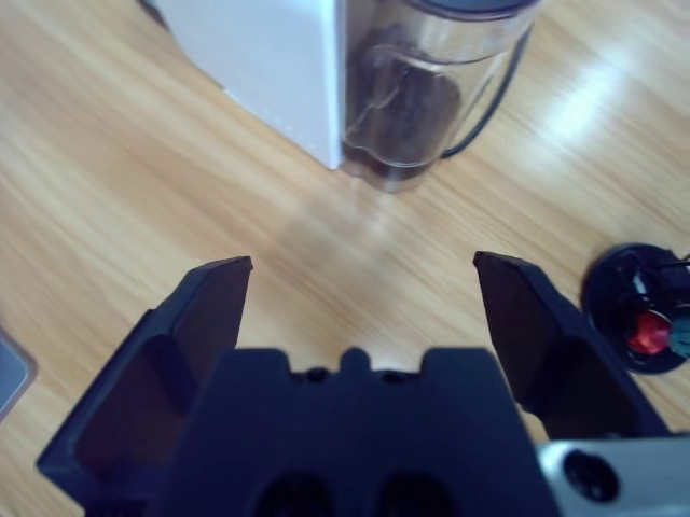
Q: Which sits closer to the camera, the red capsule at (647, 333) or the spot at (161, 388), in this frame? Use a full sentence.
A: Out of the red capsule at (647, 333) and the spot at (161, 388), closest to the camera is the spot at (161, 388).
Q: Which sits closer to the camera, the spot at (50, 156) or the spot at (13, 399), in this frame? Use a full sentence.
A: Out of the spot at (50, 156) and the spot at (13, 399), closest to the camera is the spot at (13, 399).
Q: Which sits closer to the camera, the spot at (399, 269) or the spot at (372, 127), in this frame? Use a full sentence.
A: Out of the spot at (399, 269) and the spot at (372, 127), closest to the camera is the spot at (372, 127).
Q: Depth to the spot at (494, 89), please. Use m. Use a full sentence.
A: From where the picture was taken, the spot at (494, 89) is about 0.297 m away.
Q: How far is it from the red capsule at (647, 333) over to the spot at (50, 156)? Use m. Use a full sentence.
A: The distance from the red capsule at (647, 333) to the spot at (50, 156) is 0.500 m.
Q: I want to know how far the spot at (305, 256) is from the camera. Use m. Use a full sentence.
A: Looking through the camera, the spot at (305, 256) is about 0.267 m away.
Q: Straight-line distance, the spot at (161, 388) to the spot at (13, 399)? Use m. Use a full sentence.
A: The actual distance between the spot at (161, 388) and the spot at (13, 399) is close to 0.275 m.
